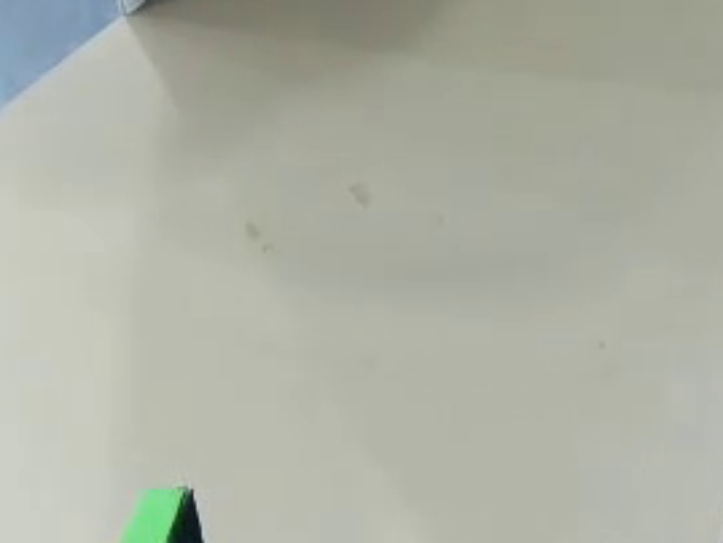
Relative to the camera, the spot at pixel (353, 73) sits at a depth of 49.7 centimetres.
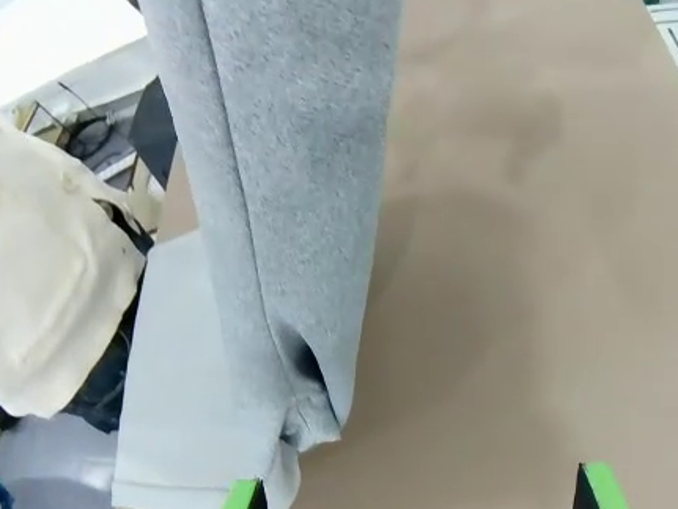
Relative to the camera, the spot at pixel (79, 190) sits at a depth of 60.5 centimetres.
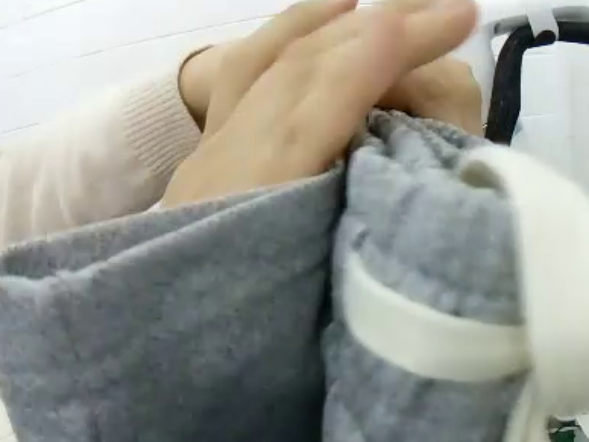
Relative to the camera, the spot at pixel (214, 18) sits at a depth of 163.6 centimetres.
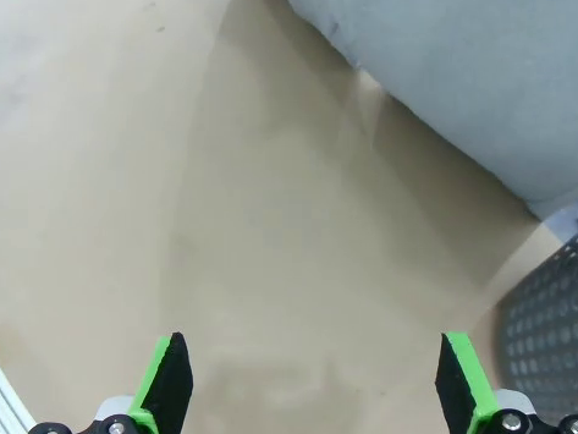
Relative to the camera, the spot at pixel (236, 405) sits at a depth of 39.8 centimetres.
